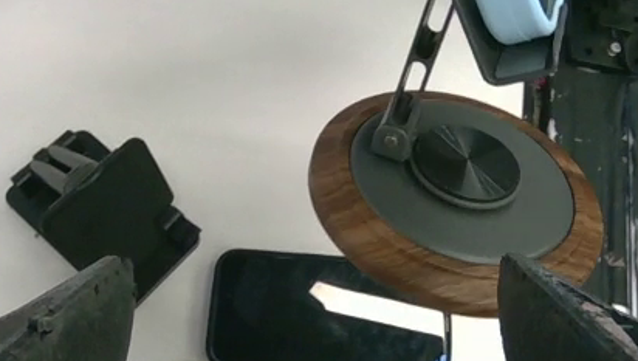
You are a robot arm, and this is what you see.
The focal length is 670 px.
Of pixel <212, 352> and pixel <70, 208>, the one with the larger depth is pixel <212, 352>.
In this image, the depth of pixel <607, 326> is roughly 0.099 m.
The z-distance from the camera to pixel <553, 254> is 0.193 m.
